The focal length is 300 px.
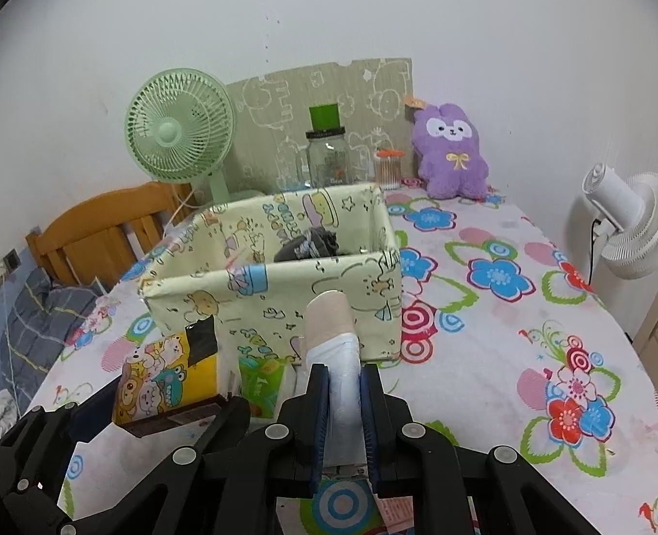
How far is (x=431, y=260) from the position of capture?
0.34 m

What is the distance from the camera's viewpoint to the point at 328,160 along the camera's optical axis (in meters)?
0.51

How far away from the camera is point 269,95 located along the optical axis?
0.58 meters

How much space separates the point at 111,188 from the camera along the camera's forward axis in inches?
27.86

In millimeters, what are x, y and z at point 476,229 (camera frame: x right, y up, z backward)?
(214, 60, -397)

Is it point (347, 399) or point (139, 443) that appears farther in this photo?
point (139, 443)

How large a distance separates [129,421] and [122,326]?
27.9 cm

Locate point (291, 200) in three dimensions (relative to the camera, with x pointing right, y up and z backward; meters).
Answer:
(-0.040, 0.072, -0.312)

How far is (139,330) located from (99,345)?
0.07 meters

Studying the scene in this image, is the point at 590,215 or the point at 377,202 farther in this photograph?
the point at 590,215

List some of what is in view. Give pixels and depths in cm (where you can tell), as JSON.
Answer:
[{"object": "small green packet", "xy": [261, 378], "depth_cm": 20.1}, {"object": "beige cardboard core", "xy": [333, 325], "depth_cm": 14.1}, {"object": "swab tub", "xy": [390, 168], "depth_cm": 56.2}, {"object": "purple plush toy", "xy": [452, 151], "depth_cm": 48.5}, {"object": "white fan", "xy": [635, 228]}]

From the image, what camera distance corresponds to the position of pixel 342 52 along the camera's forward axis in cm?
51.5

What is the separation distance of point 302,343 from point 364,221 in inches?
6.16

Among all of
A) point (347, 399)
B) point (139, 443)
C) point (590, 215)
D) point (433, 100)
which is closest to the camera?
point (347, 399)

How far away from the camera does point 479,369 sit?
20.2 centimetres

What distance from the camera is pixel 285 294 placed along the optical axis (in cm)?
19.1

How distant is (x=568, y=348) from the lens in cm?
19.4

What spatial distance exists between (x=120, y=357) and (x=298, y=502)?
0.27 m
